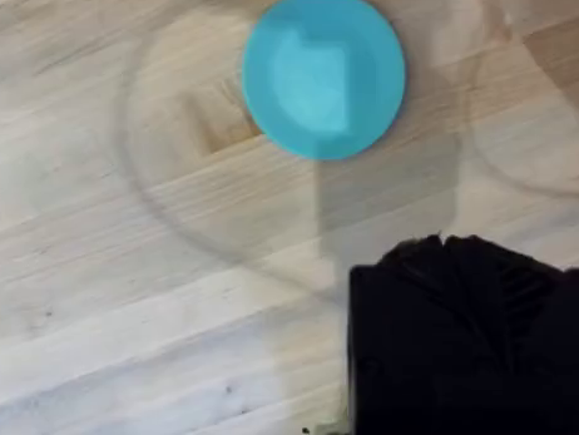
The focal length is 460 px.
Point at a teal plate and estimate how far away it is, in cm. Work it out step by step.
Location: (323, 72)
Edges: (241, 74), (406, 74)
Apparent span = 406 - 241 = 165 px
Actual span ≈ 11.6 cm
Depth = focal length · actual span / apparent span = 460 · 11.6 / 165 = 32.3 cm
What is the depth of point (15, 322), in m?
0.372
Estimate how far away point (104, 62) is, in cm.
31.6
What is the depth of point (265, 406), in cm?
41.5
